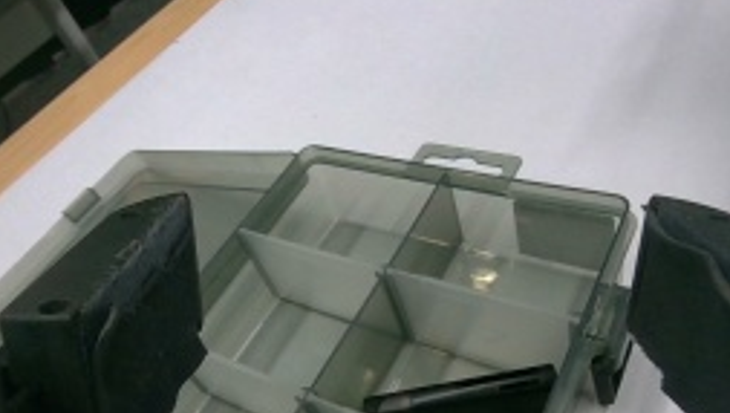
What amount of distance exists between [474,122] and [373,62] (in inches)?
3.72

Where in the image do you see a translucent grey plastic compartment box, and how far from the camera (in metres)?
(399, 348), 0.223 metres

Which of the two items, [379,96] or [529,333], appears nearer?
[529,333]

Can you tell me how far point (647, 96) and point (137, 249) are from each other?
269 mm

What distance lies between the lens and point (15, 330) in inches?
2.71

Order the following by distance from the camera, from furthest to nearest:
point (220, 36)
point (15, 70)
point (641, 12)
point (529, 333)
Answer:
point (15, 70) > point (220, 36) > point (641, 12) > point (529, 333)

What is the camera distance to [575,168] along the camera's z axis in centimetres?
27.1

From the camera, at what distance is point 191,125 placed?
38.4cm

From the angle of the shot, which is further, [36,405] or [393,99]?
[393,99]

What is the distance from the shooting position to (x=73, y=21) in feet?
5.713

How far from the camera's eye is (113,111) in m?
0.423

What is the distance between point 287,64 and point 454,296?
25.6 centimetres

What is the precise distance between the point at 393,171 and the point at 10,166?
0.318 m

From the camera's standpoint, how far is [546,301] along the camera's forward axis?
0.740ft

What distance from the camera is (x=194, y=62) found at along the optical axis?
1.452 feet

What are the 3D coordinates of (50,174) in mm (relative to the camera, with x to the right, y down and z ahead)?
(-192, -19, 388)

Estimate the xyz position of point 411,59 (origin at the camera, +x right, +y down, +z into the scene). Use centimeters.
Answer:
(2.7, -8.4, 37.1)

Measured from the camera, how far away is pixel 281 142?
1.132 feet
